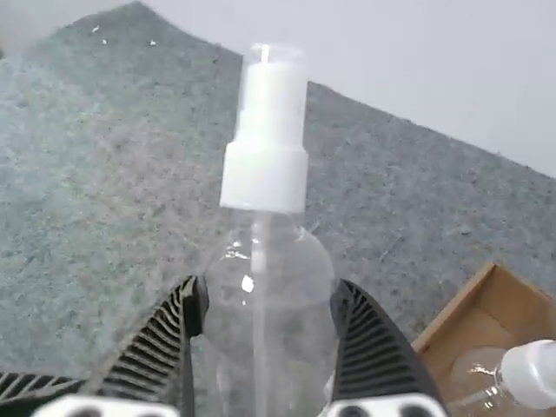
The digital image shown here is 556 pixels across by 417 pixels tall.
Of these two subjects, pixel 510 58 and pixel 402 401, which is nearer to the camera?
pixel 402 401

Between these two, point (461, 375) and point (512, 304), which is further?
point (512, 304)

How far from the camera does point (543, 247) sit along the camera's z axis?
1.110 feet

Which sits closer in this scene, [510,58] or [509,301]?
[509,301]

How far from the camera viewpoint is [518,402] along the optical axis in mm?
157

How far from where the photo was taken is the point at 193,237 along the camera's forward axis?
336 mm

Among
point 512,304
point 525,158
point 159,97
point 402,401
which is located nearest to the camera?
point 402,401

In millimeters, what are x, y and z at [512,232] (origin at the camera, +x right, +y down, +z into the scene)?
(200, 20, 347)

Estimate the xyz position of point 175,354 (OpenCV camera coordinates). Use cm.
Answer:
(-2.6, 3.4, 9.2)

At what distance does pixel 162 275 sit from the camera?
31.2 centimetres

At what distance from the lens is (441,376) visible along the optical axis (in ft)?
0.87

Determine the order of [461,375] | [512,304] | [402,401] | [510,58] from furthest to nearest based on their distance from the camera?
[510,58] > [512,304] > [461,375] > [402,401]

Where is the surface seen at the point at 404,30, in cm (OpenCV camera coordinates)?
(11.7, -17.6, 38.8)

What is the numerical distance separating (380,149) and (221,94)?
0.664ft

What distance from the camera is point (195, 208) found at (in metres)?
0.36

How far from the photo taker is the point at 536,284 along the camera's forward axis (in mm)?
315

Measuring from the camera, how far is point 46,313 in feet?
0.96

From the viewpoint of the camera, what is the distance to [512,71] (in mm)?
354

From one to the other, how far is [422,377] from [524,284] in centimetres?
21.1

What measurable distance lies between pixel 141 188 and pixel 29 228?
98 millimetres

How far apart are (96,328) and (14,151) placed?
24.1 centimetres

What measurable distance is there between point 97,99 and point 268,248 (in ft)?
1.42

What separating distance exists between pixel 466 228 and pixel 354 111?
0.19 meters
